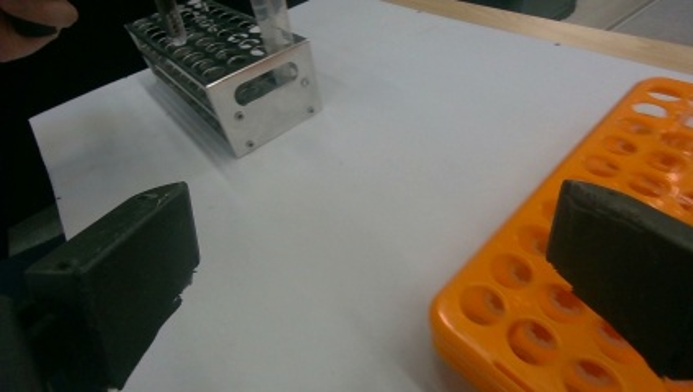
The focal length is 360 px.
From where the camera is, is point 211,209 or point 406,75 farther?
point 406,75

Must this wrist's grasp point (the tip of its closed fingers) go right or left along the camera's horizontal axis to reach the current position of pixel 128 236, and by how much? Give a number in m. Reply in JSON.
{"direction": "left", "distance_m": 0.048}

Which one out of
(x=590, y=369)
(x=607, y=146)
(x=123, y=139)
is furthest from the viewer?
(x=123, y=139)

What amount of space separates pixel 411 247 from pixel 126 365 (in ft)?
0.627

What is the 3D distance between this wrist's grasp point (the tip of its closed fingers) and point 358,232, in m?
0.139

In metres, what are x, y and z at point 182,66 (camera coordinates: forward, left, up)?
(0.312, 0.144, 0.114)

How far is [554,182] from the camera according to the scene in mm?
191

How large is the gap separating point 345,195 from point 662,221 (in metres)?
0.221

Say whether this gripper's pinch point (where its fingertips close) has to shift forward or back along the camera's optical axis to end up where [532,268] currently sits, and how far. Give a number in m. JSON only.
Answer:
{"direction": "forward", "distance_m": 0.047}

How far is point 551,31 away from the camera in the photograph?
447mm

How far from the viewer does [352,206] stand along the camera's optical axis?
268 millimetres

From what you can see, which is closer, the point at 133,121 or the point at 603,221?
the point at 603,221

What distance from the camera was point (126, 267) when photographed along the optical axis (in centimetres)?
6.3

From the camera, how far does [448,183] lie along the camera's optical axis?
269 millimetres

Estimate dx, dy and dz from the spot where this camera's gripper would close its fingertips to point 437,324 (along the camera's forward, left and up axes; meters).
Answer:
(0.038, -0.030, -0.048)

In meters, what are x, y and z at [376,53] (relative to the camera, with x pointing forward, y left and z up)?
(0.431, -0.037, 0.173)

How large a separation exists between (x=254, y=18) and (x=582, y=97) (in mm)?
325

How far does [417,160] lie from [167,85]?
343 millimetres

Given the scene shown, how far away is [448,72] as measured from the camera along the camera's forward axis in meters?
0.379

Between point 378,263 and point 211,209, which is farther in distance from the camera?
point 211,209

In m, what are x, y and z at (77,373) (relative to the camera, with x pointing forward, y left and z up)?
(0.058, 0.044, -0.029)

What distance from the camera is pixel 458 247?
9.04 inches

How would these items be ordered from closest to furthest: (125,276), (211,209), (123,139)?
1. (125,276)
2. (211,209)
3. (123,139)

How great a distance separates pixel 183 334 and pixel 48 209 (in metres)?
1.311

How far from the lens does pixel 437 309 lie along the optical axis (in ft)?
0.504

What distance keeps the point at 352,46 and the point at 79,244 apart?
445 millimetres

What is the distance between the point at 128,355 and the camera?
63 millimetres
